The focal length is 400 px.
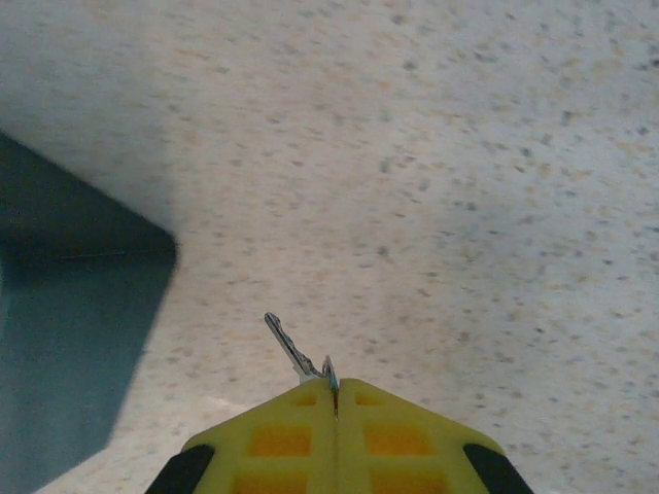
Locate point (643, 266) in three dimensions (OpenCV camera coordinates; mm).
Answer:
(98, 5, 126)

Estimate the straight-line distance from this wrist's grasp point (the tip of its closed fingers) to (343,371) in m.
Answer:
0.068

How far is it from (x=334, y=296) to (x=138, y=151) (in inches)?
4.44

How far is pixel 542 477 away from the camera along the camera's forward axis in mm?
139

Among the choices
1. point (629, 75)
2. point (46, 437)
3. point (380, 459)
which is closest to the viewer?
point (380, 459)

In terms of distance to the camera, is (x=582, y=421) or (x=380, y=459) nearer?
(x=380, y=459)

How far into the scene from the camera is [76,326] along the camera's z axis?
0.428 feet

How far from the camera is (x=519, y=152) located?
135 mm

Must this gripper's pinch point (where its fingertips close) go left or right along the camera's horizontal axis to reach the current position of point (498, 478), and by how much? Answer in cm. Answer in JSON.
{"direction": "right", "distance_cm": 2.2}

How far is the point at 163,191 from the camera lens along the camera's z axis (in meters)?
0.181

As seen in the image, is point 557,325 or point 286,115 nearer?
point 557,325

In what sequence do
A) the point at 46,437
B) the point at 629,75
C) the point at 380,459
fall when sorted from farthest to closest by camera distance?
the point at 46,437
the point at 629,75
the point at 380,459

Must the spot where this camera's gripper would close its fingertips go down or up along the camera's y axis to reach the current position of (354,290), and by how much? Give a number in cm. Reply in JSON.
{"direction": "up", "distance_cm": 1.9}

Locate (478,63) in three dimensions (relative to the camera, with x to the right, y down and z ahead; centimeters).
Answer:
(5.0, -6.4, 13.7)

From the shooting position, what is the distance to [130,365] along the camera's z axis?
7.17 inches

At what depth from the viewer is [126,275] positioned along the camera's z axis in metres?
0.143

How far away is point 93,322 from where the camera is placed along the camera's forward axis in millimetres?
138

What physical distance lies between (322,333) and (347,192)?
0.057m

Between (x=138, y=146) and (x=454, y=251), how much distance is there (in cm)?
14.7

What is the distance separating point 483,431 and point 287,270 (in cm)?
9.5

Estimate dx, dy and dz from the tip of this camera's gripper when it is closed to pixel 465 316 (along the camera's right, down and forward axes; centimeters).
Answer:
(4.7, -1.1, 5.1)

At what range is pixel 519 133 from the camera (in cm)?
13.5

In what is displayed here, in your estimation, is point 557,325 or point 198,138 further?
point 198,138

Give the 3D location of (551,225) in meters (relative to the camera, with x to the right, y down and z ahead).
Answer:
(0.073, -0.008, 0.133)

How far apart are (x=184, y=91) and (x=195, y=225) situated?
0.059m

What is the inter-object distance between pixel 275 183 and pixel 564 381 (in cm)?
12.7

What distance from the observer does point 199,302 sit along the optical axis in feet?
0.586
